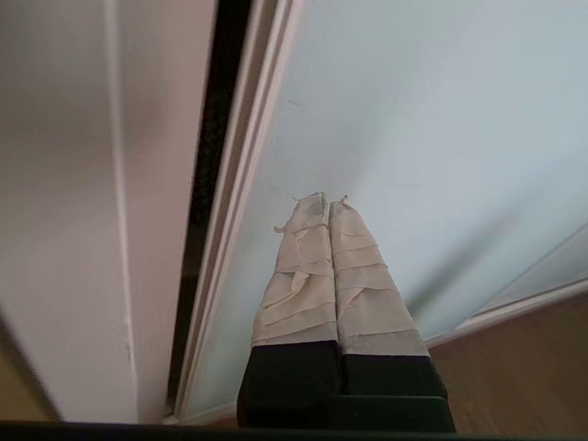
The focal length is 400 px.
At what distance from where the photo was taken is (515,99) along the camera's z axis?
44.9 centimetres

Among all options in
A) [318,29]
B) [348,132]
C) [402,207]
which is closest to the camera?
[318,29]

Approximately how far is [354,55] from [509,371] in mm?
1338

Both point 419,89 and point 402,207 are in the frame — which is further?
point 402,207

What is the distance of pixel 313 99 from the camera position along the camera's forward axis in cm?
33.7

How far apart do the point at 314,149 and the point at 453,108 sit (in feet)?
0.523

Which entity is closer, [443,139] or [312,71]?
[312,71]

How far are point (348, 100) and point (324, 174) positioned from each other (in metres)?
0.088

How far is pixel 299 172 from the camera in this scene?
40.1 cm

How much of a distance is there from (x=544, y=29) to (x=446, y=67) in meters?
0.106

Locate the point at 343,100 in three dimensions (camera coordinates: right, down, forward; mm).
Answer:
(44, -106, 350)

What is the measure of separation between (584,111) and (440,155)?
0.728 ft

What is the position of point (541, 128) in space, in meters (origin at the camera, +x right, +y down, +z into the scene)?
(0.327, -0.121, 0.521)

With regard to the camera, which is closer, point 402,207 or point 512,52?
point 512,52

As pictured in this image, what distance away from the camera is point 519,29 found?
14.44 inches

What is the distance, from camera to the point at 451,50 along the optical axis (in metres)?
0.355

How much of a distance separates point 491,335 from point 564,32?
4.005ft

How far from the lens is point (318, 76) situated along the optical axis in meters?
0.321

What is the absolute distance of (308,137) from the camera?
0.369 m

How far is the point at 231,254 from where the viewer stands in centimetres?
44.0

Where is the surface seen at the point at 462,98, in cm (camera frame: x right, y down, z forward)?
(17.5, -12.7, 41.0)

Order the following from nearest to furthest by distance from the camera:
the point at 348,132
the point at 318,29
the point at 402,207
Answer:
1. the point at 318,29
2. the point at 348,132
3. the point at 402,207

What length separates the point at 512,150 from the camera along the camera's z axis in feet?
1.752
